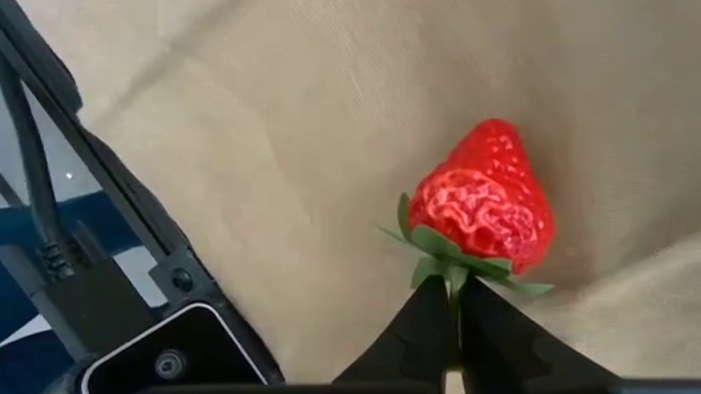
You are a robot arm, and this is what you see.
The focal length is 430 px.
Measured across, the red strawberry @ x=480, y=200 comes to 1.2 in.
